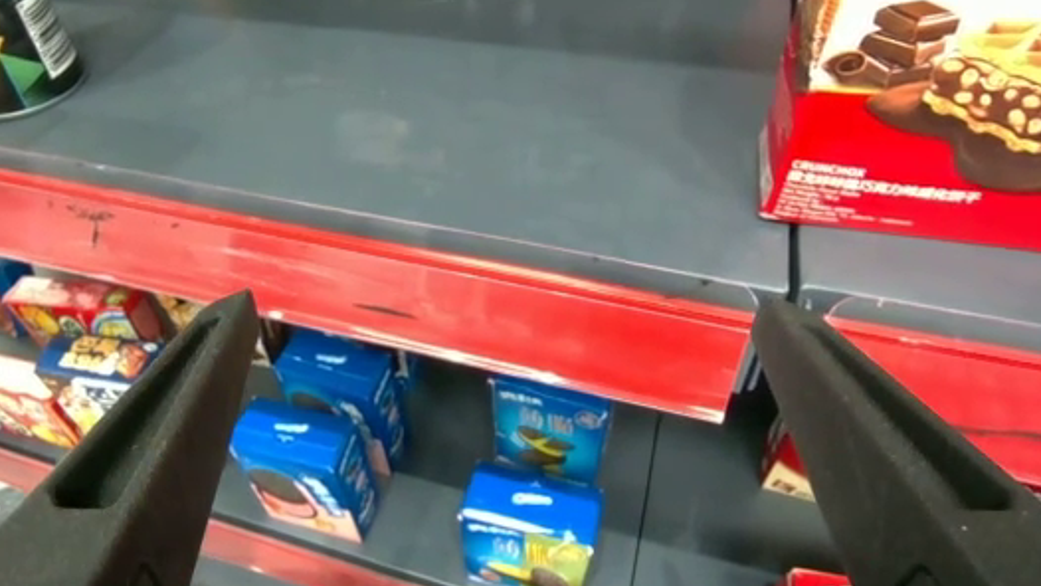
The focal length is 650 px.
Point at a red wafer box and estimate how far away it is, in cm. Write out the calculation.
Position in the image: (74, 307)
Edge pixels: (13, 311), (151, 306)
Size in pixels = √((151 − 13)² + (311 − 306)²) = 138 px
Physical size ≈ 14.2 cm
Distance = focal length × physical size / size in pixels = 650 × 14.2 / 138 = 66.9 cm
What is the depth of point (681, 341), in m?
0.214
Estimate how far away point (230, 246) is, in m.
0.258
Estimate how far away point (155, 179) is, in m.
0.268
